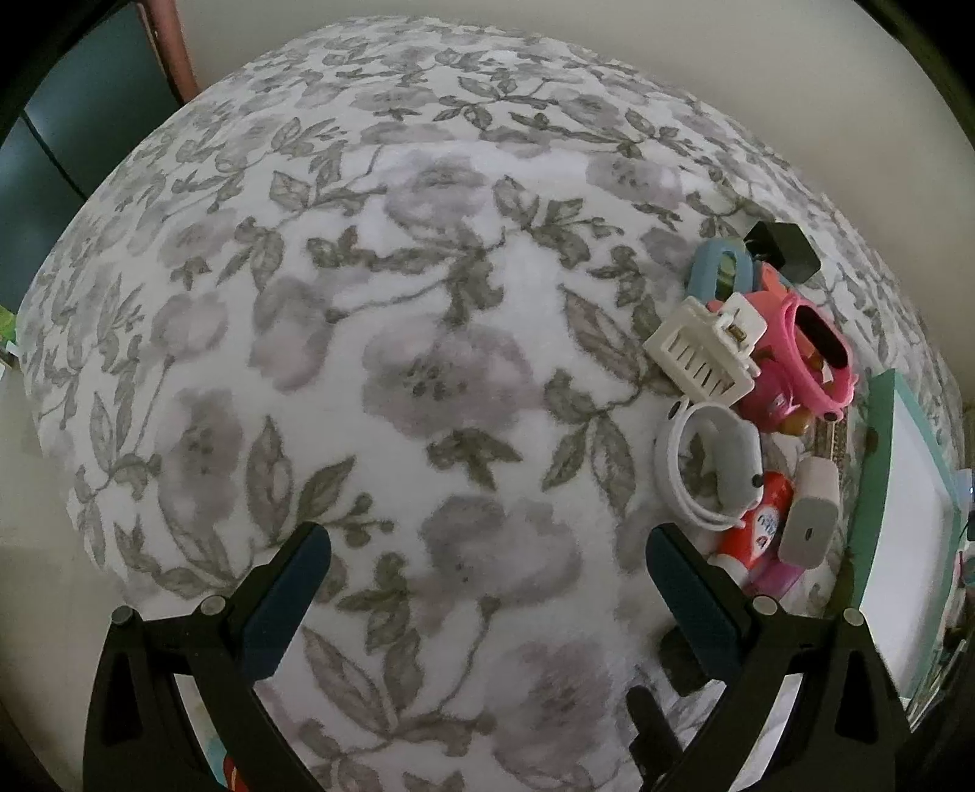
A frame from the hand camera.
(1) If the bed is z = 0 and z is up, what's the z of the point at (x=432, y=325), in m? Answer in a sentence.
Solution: The point at (x=432, y=325) is 0.000m above the bed.
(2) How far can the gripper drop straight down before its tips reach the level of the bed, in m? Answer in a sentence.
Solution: To bring its tips level with the bed, the hand must descend 0.019m.
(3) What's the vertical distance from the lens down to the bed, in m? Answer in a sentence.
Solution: The camera is 0.154m above the bed.
